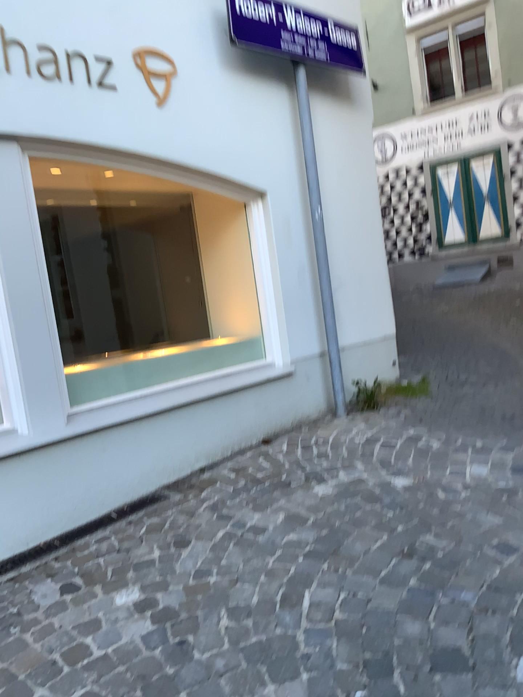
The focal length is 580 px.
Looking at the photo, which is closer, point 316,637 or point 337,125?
point 316,637

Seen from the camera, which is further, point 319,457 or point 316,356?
point 316,356

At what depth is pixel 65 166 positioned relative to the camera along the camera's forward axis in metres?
3.01

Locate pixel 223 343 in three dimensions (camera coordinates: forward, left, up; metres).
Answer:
(3.83, 0.24, -0.01)

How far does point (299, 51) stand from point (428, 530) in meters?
3.06

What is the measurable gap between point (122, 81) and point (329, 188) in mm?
1657

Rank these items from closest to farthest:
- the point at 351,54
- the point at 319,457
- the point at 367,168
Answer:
1. the point at 319,457
2. the point at 351,54
3. the point at 367,168

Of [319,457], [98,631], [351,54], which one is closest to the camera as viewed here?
[98,631]

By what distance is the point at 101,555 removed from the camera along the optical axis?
7.97 feet

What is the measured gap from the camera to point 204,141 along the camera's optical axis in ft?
11.1

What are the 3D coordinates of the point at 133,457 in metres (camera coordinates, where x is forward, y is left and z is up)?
(3.01, 0.66, -0.60)

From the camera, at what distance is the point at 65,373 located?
2877mm

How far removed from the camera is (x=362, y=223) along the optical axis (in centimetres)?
440

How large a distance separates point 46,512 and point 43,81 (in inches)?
79.0

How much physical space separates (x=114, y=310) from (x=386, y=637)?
211 centimetres

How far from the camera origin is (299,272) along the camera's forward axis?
3.93 metres

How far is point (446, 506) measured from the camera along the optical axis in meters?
2.43

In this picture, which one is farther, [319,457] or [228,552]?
[319,457]

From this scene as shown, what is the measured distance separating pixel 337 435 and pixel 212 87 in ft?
7.15

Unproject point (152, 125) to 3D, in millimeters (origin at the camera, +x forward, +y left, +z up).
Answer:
(3143, 583, 1168)

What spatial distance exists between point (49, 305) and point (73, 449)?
70 cm

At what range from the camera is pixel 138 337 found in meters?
3.28

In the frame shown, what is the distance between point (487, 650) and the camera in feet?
5.54
